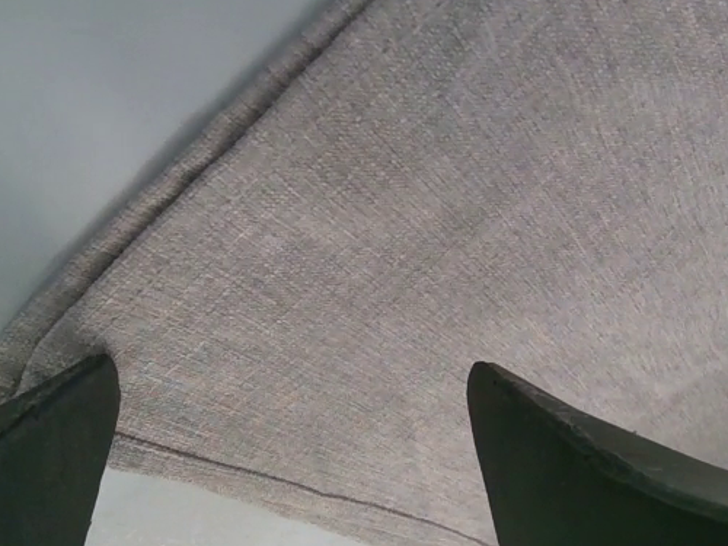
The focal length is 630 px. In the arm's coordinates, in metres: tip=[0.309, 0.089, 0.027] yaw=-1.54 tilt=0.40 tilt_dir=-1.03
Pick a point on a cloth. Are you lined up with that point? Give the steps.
Cloth: pixel (552, 173)
Spot straight below the gripper: (263, 332)
Gap right in the picture: about 0.080 m
Gap up in the picture: about 0.031 m
Picture right, in the arm's axes = (cos(yaw), sin(yaw)) = (cos(-1.54), sin(-1.54)) = (0.031, -1.000)
Picture up, in the arm's axes = (-sin(yaw), cos(yaw)) = (1.000, 0.031)
Move = gap right * picture right + gap up * picture up = 0.080 * (0.031, -1.000) + 0.031 * (1.000, 0.031) = (0.033, -0.079) m
New position = tip + move = (0.309, 0.089) + (0.033, -0.079) = (0.342, 0.010) m
Length of the move = sqrt(0.033^2 + (-0.079)^2) = 0.086 m
Lined up (within 0.02 m)? 0.086 >= 0.02, so no
